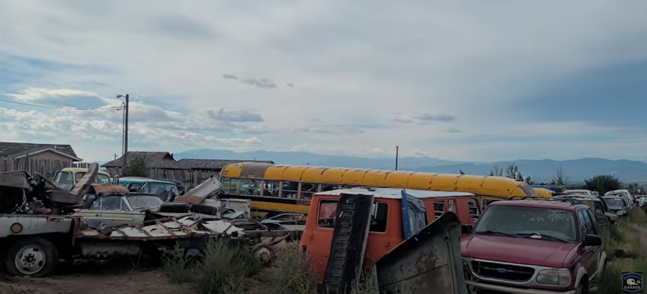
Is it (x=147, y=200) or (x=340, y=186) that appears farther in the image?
(x=340, y=186)

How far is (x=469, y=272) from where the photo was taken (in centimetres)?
819

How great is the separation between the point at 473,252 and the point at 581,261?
1525mm

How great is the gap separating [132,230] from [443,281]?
6.13 m

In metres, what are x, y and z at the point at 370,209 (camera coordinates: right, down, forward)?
(0.69, 0.90, 8.49)

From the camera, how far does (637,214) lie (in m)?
29.5

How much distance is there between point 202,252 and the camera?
35.6 feet

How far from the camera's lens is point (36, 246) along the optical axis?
996 centimetres

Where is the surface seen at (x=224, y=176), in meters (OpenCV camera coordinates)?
(-4.02, 1.20, 23.80)

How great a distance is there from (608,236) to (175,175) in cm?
3019

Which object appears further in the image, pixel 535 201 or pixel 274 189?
pixel 274 189

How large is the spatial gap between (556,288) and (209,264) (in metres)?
5.24

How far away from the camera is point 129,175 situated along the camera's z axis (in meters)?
36.7

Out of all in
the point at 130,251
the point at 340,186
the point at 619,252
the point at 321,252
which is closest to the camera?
the point at 321,252

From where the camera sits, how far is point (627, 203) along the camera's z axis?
3200 centimetres

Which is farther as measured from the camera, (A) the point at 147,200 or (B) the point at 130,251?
(A) the point at 147,200

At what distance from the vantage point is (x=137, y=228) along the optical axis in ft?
36.0

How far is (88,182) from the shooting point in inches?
492

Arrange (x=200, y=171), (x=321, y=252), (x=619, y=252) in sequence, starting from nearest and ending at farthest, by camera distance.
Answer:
1. (x=321, y=252)
2. (x=619, y=252)
3. (x=200, y=171)

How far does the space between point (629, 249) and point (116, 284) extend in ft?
43.9

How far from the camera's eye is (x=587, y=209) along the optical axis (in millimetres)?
10203

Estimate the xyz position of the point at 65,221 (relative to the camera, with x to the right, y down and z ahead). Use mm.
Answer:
(-4433, 1272, 10078)

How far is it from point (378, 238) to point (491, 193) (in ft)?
38.0
